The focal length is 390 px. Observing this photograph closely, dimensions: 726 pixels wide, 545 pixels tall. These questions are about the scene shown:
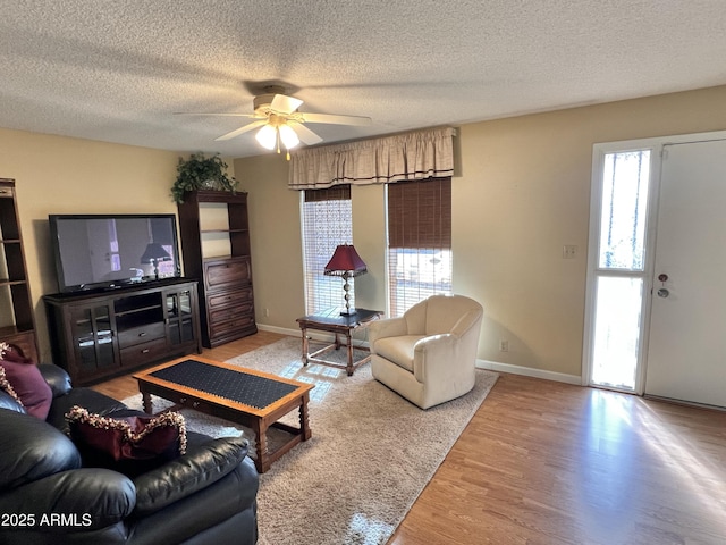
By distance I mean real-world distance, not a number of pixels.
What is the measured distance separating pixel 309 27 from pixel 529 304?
296 cm

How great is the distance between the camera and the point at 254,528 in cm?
166

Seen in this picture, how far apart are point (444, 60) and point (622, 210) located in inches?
81.5

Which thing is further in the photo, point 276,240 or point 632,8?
point 276,240

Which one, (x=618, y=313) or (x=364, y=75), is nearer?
(x=364, y=75)

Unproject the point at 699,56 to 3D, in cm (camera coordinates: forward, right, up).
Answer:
(226, 197, 126)

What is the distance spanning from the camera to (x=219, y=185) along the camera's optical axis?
487 cm

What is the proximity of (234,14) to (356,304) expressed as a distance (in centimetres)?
337

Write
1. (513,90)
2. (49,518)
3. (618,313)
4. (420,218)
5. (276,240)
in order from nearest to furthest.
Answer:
(49,518)
(513,90)
(618,313)
(420,218)
(276,240)

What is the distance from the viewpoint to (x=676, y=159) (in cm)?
296

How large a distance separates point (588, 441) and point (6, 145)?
5.34m

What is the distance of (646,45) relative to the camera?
2.11 metres

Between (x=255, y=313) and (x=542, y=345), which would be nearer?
(x=542, y=345)

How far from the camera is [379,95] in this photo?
284cm

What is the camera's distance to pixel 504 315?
3.79 meters

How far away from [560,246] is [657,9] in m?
2.00

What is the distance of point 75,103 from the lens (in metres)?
2.87

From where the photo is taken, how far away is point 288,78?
2.47m

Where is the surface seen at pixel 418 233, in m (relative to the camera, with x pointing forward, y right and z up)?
(4.16, 0.59, 0.42)

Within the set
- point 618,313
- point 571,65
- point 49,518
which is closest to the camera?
point 49,518

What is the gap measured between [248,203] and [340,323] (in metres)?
2.46

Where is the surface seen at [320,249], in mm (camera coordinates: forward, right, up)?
(4898, -540, 295)

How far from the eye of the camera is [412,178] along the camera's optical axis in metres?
4.00
